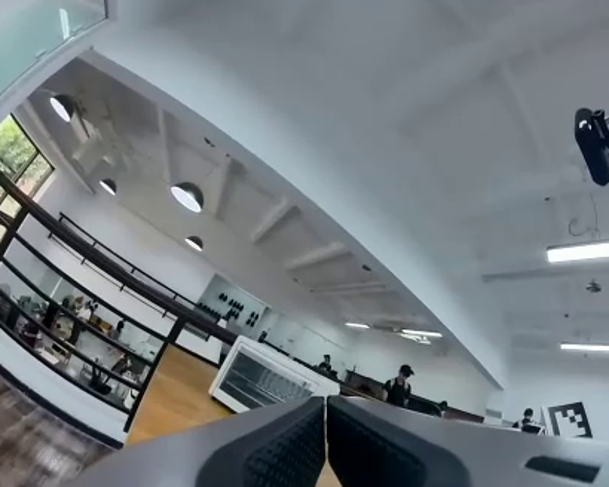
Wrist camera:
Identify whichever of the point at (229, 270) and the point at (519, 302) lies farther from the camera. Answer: point at (229, 270)
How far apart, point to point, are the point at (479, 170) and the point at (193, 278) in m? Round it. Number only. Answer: 6.7
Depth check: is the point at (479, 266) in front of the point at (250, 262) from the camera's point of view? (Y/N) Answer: Y
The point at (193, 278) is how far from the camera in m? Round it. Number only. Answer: 6.1
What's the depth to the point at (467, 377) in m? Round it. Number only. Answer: 3.8
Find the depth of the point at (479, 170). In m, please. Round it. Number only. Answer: 2.2
